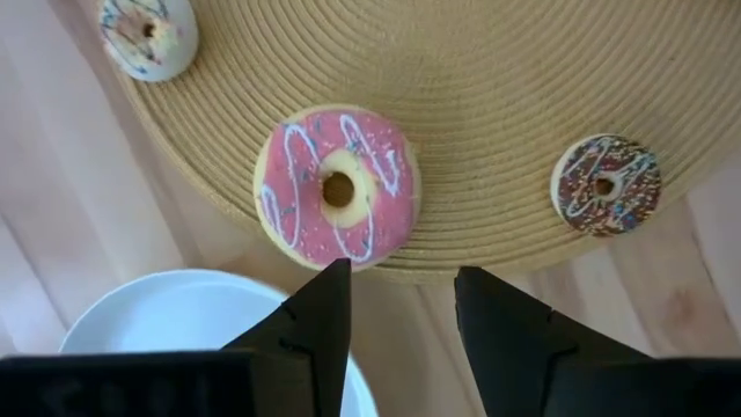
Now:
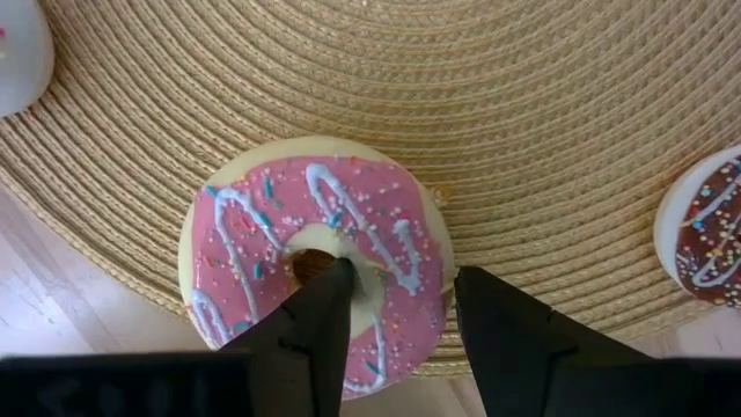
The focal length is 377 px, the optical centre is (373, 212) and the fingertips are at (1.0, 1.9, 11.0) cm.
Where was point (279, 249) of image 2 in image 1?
[318, 163]
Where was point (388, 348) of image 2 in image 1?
[376, 231]
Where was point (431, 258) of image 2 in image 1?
[406, 176]
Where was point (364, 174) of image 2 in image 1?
[372, 122]
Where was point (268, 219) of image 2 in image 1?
[314, 143]
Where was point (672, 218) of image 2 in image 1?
[557, 172]
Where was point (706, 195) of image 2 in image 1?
[572, 158]
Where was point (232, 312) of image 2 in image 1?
[284, 200]
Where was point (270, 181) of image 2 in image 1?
[319, 121]
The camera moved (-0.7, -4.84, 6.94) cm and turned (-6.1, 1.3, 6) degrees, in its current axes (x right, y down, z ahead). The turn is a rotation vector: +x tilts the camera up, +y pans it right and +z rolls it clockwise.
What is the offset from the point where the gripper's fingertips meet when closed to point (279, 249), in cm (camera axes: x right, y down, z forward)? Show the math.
Same point in image 1: (318, 163)
Lens distortion: small
Corrected for the turn = (318, 163) rotated by (6.1, -1.3, -6) degrees = (301, 128)
Shift in y = 128 − 249 = -121 px
Pixels from centre = 128 − 212 = -84 px
Depth = (focal length × move down − pixels from centre × move ahead) / shift = (377 × (-4.84) − (-84) × 6.94) / (-121) = (-1824.68 − (-582.96)) / (-121) = -1241.72 / (-121) = 10.3 cm
Right of the camera = (x − centre x) × depth / focal length = (279 − 373) × 10.3 / 377 = -2.6 cm
Down from the camera = (y − centre y) × depth / focal length = (249 − 212) × 10.3 / 377 = 1.0 cm
Offset = (right, down, depth) − fingertips = (-2.6, 1.0, 10.3) − (1.0, 1.9, 11.0) = (-3.6, -0.9, -0.7) cm
Is that point where the fingertips would close? maybe
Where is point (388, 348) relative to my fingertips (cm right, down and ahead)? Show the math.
Same point in image 1: (376, 231)
Lens distortion: small
Corrected for the turn = (376, 231) rotated by (6.1, -1.3, -6) degrees = (367, 191)
Shift in y = 191 − 348 = -157 px
Pixels from centre = 191 − 212 = -21 px
Depth = (focal length × move down − pixels from centre × move ahead) / shift = (377 × (-4.84) − (-21) × 6.94) / (-157) = (-1824.68 − (-145.74)) / (-157) = -1678.94 / (-157) = 10.7 cm
Right of the camera = (x − centre x) × depth / focal length = (388 − 373) × 10.7 / 377 = 0.4 cm
Down from the camera = (y − centre y) × depth / focal length = (348 − 212) × 10.7 / 377 = 3.9 cm
Offset = (right, down, depth) − fingertips = (0.4, 3.9, 10.7) − (1.0, 1.9, 11.0) = (-0.6, 2.0, -0.3) cm
Is that point where the fingertips would close? maybe
